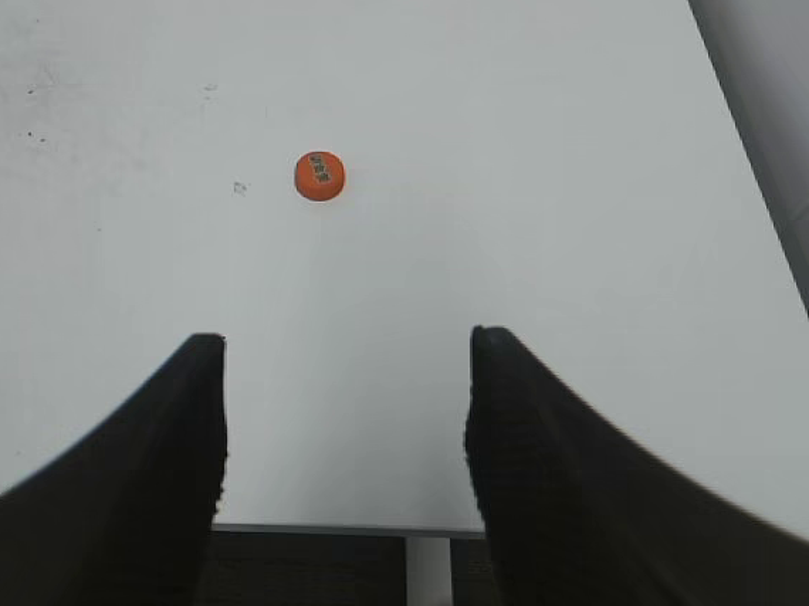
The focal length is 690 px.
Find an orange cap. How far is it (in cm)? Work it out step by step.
Location: (318, 169)
Opposite edges: (295, 176), (344, 176)
Span in pixels = 344 − 295 = 49 px
Physical span ≈ 2.8 cm
Distance = focal length × physical span ÷ span in pixels = 690 × 2.8 ÷ 49 = 39.4 cm
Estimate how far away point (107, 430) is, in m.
0.09
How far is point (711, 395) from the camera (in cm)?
35.3
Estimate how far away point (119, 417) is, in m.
0.09
